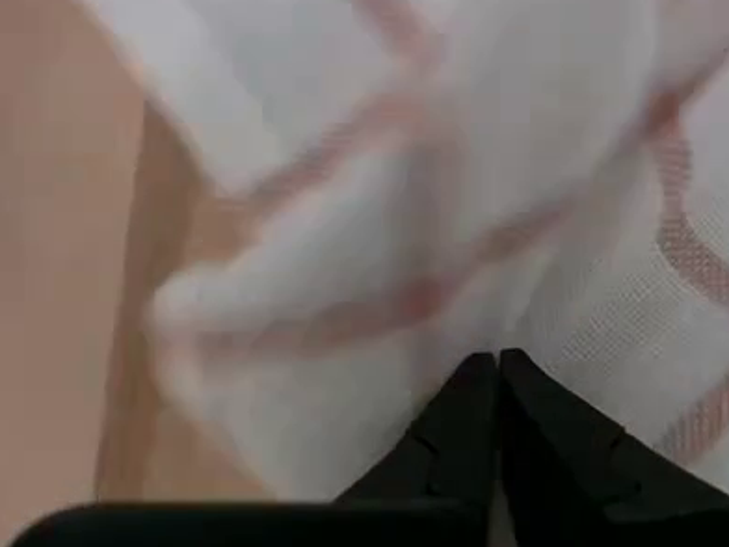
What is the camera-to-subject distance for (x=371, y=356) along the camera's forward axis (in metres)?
0.108

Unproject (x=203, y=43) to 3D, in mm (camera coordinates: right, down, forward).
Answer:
(-28, -40, 111)

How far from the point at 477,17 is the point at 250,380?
2.99 inches

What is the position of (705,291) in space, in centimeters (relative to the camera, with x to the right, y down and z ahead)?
(6.2, 0.3, 10.1)

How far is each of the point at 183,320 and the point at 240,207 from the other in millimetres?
23

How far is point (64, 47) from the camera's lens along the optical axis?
0.115m

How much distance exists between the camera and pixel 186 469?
0.370 ft

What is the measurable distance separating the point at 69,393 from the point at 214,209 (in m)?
0.043

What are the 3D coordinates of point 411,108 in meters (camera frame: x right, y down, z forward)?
(0.009, -0.029, 0.107)

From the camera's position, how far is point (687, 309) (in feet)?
0.334

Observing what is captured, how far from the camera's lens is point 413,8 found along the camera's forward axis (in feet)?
0.350

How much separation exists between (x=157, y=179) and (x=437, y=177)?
50 millimetres

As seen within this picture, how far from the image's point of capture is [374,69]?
0.354ft

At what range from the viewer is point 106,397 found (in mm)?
115

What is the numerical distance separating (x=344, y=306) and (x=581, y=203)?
0.152ft

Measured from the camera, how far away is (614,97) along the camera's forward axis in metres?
0.103

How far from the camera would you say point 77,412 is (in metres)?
0.116
